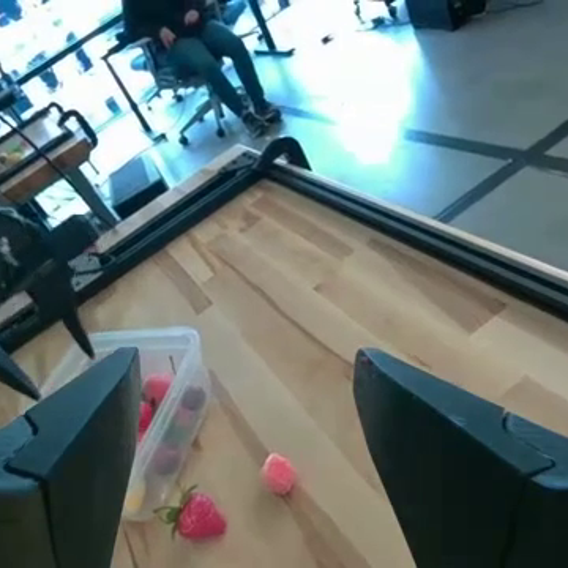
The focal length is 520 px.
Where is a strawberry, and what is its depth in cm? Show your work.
Position in the image: (194, 519)
Endpoints: (172, 533), (215, 505)
Size in the image = √((215 − 172)² + (533 − 505)²) = 51 px
True size ≈ 3.8 cm
Depth = focal length × true size / size in the image = 520 × 3.8 / 51 = 38.7 cm
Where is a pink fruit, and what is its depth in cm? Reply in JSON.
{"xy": [275, 472], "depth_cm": 36.5}
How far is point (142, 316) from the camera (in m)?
0.648
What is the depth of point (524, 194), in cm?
169.7
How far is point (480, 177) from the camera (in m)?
1.873
